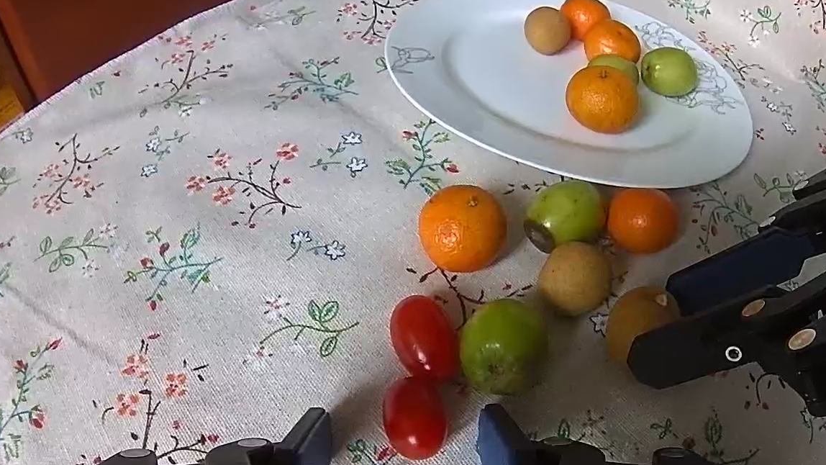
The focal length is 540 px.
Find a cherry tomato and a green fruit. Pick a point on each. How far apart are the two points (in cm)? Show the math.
Cherry tomato: at (414, 417), depth ~ 15.5 cm
Green fruit: at (506, 337), depth ~ 15.8 cm
Offset across the image ~ 3.6 cm
Depth offset = 15.8 - 15.5 = 0.3 cm
Distance = sqrt(offset across the image**2 + depth offset**2) = sqrt(3.6**2 + 0.3**2) = 3.6 cm
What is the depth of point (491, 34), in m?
0.291
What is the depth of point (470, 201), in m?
0.188
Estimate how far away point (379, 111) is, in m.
0.256
